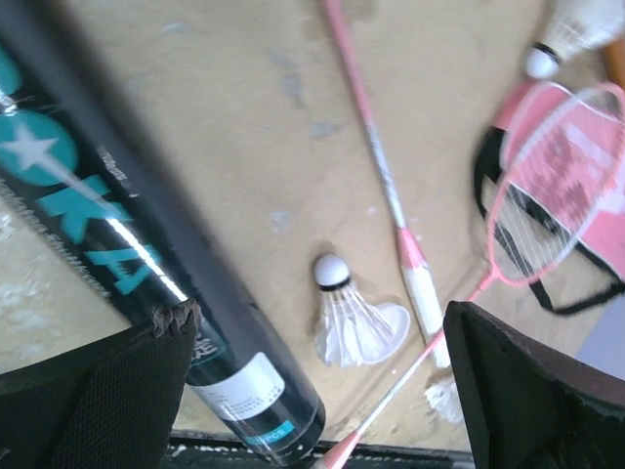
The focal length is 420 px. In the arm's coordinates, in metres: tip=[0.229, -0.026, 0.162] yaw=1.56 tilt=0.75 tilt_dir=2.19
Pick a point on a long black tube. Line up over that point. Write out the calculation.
Long black tube: at (32, 129)
Going straight down, the gripper lands at: (194, 198)
Offset right in the image ≈ -0.071 m
Offset up in the image ≈ 0.053 m
Image right, in the arm's axes = (cos(yaw), sin(yaw)) = (cos(1.56), sin(1.56)) = (0.011, 1.000)
Image up, in the arm's axes = (-sin(yaw), cos(yaw)) = (-1.000, 0.011)
Move = offset right × image right + offset up × image up = -0.071 × (0.011, 1.000) + 0.053 × (-1.000, 0.011) = (-0.054, -0.070) m
Goal = tip + move = (0.229, -0.026) + (-0.054, -0.070) = (0.175, -0.096) m
Distance to move = √((-0.054)² + (-0.070)²) = 0.088 m
Already lined up (within 0.02 m)? 0.088 ≥ 0.02, so no
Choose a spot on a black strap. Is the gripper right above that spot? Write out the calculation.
Black strap: at (486, 163)
Going straight down, the gripper lands at: (194, 198)
Offset right in the image ≈ 0.258 m
Offset up in the image ≈ -0.010 m, after correcting for the viewing angle (in raw pixels, the point is above the landing spot)
Image right, in the arm's axes = (cos(yaw), sin(yaw)) = (cos(1.56), sin(1.56)) = (0.011, 1.000)
Image up, in the arm's axes = (-sin(yaw), cos(yaw)) = (-1.000, 0.011)
Move = offset right × image right + offset up × image up = 0.258 × (0.011, 1.000) + (-0.010) × (-1.000, 0.011) = (0.013, 0.258) m
Goal = tip + move = (0.229, -0.026) + (0.013, 0.258) = (0.242, 0.232) m
Distance to move = √(0.013² + 0.258²) = 0.258 m
Lined up (within 0.02 m)? 0.258 ≥ 0.02, so no
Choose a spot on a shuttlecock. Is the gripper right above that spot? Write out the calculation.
Shuttlecock: at (363, 329)
Going straight down, the gripper lands at: (194, 198)
Offset right in the image ≈ 0.108 m
Offset up in the image ≈ -0.124 m
Image right, in the arm's axes = (cos(yaw), sin(yaw)) = (cos(1.56), sin(1.56)) = (0.011, 1.000)
Image up, in the arm's axes = (-sin(yaw), cos(yaw)) = (-1.000, 0.011)
Move = offset right × image right + offset up × image up = 0.108 × (0.011, 1.000) + (-0.124) × (-1.000, 0.011) = (0.125, 0.107) m
Goal = tip + move = (0.229, -0.026) + (0.125, 0.107) = (0.354, 0.081) m
Distance to move = √(0.125² + 0.107²) = 0.165 m
Lined up (within 0.02 m)? 0.165 ≥ 0.02, so no
